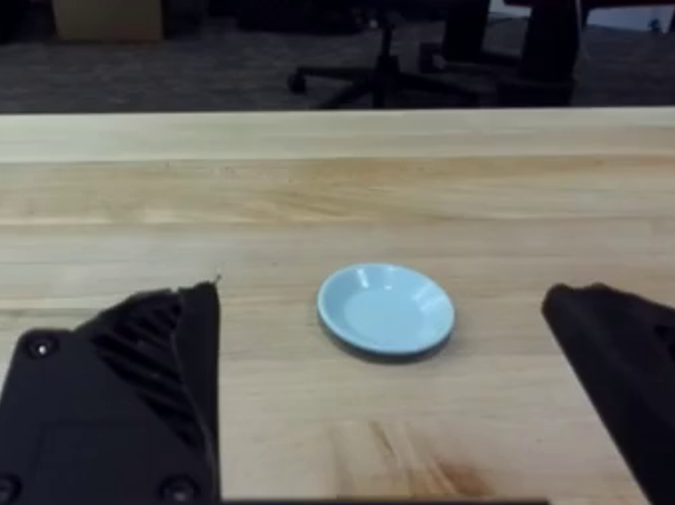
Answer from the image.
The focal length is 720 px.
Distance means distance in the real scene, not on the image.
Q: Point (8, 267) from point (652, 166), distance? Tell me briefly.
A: About 504 millimetres, straight-line.
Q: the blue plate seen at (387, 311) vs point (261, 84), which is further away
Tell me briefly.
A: Point (261, 84) is further.
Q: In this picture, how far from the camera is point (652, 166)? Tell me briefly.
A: It's roughly 630 millimetres from the lens.
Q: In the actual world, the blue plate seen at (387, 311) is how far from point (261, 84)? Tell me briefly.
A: It comes to 2496 millimetres.
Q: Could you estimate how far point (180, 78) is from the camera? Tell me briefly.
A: Depth: 2842 millimetres.
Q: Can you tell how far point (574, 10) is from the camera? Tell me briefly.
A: About 1509 millimetres.
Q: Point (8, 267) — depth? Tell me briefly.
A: 458 millimetres from the camera.
